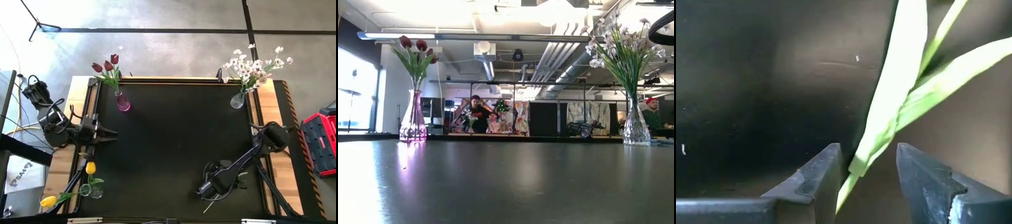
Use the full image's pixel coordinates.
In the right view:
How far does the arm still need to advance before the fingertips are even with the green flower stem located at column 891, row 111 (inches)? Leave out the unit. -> 0.3
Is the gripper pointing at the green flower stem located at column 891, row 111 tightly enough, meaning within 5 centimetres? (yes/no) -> Yes.
